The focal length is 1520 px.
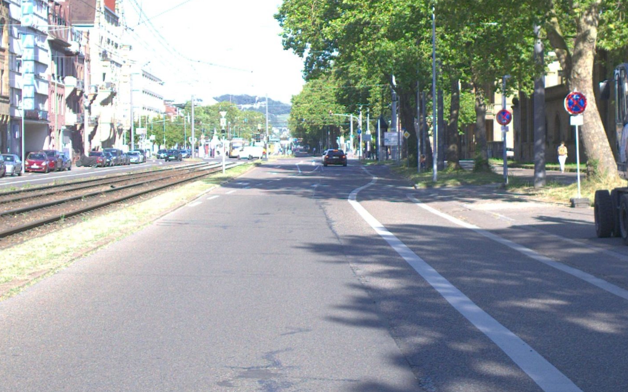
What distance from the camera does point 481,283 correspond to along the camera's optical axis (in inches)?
698

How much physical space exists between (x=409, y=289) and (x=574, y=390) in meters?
6.93

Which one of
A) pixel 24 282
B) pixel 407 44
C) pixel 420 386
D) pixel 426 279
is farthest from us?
pixel 407 44

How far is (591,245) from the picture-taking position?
79.9 feet

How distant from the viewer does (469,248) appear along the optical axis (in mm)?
24047

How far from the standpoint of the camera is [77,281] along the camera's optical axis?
16659 millimetres

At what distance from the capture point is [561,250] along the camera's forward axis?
78.8 ft

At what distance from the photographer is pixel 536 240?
26.6m

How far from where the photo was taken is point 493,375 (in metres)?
10.3

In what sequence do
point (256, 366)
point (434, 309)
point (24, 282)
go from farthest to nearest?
1. point (24, 282)
2. point (434, 309)
3. point (256, 366)

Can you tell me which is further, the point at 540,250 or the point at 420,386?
the point at 540,250

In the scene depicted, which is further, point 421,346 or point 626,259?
point 626,259

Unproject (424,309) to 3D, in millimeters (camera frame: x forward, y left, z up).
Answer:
(14657, -1060, -1088)

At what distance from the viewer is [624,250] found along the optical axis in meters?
22.7

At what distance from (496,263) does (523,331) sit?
803cm

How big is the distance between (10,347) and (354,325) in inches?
125

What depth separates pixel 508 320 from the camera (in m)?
13.8

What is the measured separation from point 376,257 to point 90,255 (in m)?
4.15

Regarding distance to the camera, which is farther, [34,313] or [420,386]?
[34,313]

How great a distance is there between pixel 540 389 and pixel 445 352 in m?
1.57

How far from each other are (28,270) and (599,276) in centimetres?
720

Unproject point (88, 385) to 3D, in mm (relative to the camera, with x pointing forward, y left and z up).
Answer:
(9686, 1438, -1197)

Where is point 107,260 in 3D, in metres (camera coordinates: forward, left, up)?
(19.77, 2.68, -0.83)
